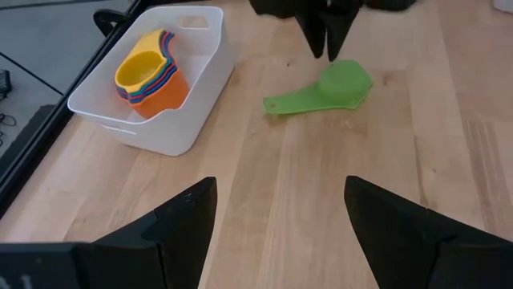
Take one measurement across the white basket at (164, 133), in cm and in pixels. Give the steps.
Actual span ~ 15.4 cm
Opposite edges: (117, 41), (214, 102)
Apparent span = sqrt((214 - 117)**2 + (102 - 41)**2) = 115 px
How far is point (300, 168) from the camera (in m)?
0.282
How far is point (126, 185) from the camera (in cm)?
31.9
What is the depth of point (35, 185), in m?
0.350
